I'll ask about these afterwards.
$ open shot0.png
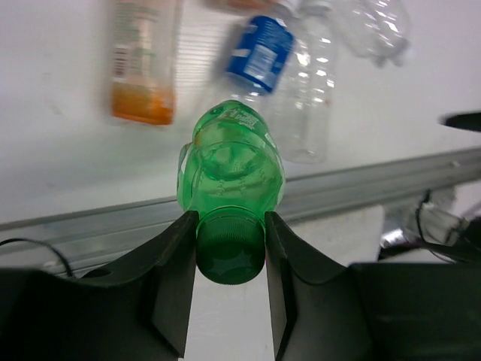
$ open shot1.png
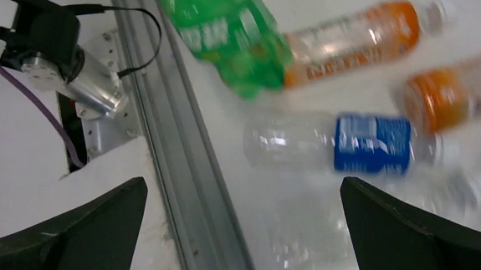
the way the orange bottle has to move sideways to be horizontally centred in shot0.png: right.
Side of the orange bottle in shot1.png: right.
